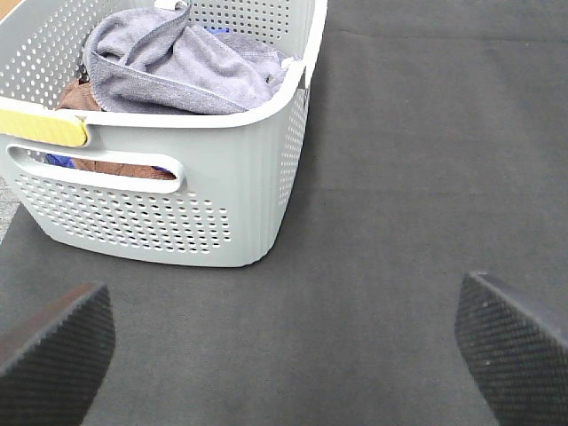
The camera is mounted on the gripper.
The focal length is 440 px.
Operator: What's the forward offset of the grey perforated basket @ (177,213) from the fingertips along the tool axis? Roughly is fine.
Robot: Approximately 20 centimeters.
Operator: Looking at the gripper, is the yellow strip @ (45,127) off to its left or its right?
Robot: Left.
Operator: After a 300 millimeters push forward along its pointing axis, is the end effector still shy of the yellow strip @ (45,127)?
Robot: nope
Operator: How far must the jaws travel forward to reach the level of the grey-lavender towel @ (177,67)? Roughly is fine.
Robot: I'd say 43 centimeters.
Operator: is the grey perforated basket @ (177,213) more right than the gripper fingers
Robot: nope
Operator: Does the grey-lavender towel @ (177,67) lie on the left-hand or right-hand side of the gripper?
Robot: Should be left.
